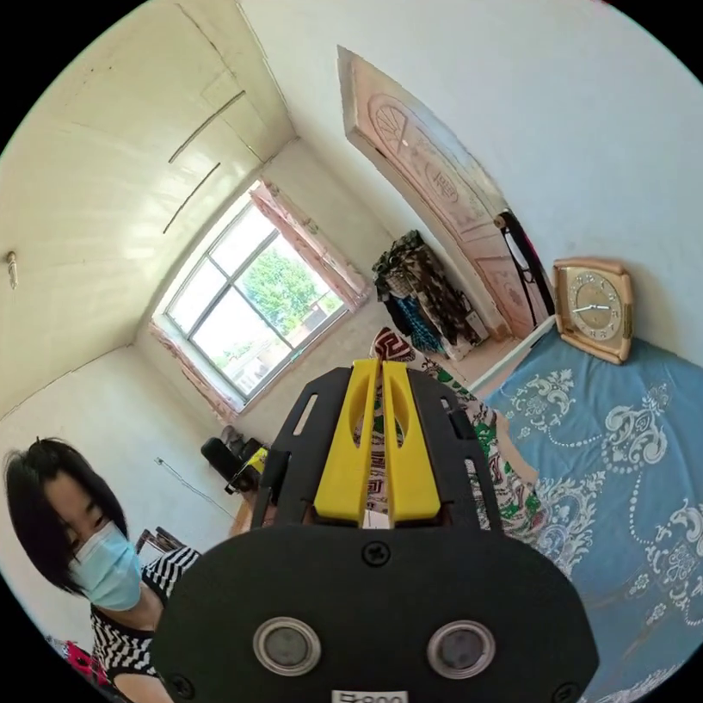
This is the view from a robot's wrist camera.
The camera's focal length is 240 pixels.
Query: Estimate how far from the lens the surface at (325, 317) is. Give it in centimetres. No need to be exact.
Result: 299 cm from the camera.
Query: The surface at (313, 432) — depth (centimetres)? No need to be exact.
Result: Somewhere near 8 cm.
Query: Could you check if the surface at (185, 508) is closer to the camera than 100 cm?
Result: Nope.
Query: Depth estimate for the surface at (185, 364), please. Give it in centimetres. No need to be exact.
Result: It's 299 cm away.
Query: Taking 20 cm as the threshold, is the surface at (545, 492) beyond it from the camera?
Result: Yep.
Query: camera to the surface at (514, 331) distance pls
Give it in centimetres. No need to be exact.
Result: The surface at (514, 331) sits about 165 cm away.
